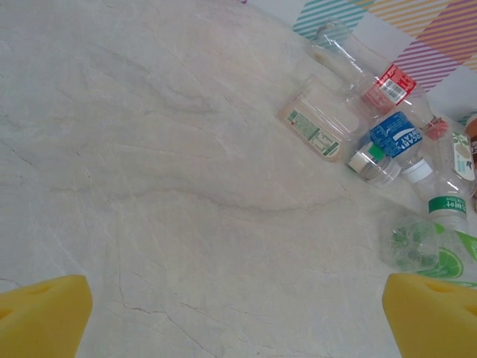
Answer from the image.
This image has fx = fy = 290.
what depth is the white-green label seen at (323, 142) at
about 36 centimetres
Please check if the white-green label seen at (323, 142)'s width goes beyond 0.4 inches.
yes
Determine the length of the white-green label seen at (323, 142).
about 7 centimetres
